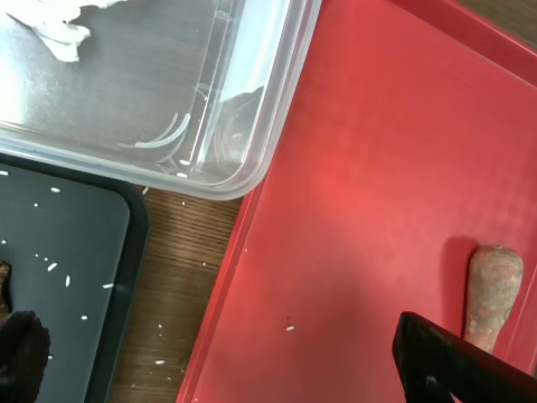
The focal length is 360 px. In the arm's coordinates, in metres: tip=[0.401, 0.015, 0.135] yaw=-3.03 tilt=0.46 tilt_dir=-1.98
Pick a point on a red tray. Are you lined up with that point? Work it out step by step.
Red tray: at (425, 163)
Spot straight below the gripper: (165, 241)
Offset right in the picture ~ 0.197 m
Offset up in the picture ~ 0.054 m
Picture right, in the arm's axes = (cos(yaw), sin(yaw)) = (cos(-3.03), sin(-3.03)) = (-0.994, -0.111)
Picture up, in the arm's axes = (-sin(yaw), cos(yaw)) = (0.111, -0.994)
Move = offset right * picture right + offset up * picture up = 0.197 * (-0.994, -0.111) + 0.054 * (0.111, -0.994) = (-0.190, -0.076) m
New position = tip + move = (0.401, 0.015) + (-0.190, -0.076) = (0.211, -0.061) m
Length of the move = sqrt((-0.190)**2 + (-0.076)**2) = 0.205 m
Lined up (within 0.02 m)? 0.205 >= 0.02, so no
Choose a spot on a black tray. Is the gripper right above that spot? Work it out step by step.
Black tray: at (84, 230)
Spot straight below the gripper: (165, 241)
Offset right in the picture ~ -0.049 m
Offset up in the picture ~ 0.009 m
Picture right, in the arm's axes = (cos(yaw), sin(yaw)) = (cos(-3.03), sin(-3.03)) = (-0.994, -0.111)
Picture up, in the arm's axes = (-sin(yaw), cos(yaw)) = (0.111, -0.994)
Move = offset right * picture right + offset up * picture up = -0.049 * (-0.994, -0.111) + 0.009 * (0.111, -0.994) = (0.050, -0.004) m
New position = tip + move = (0.401, 0.015) + (0.050, -0.004) = (0.451, 0.011) m
Length of the move = sqrt(0.050**2 + (-0.004)**2) = 0.050 m
Lined up (within 0.02 m)? 0.050 >= 0.02, so no
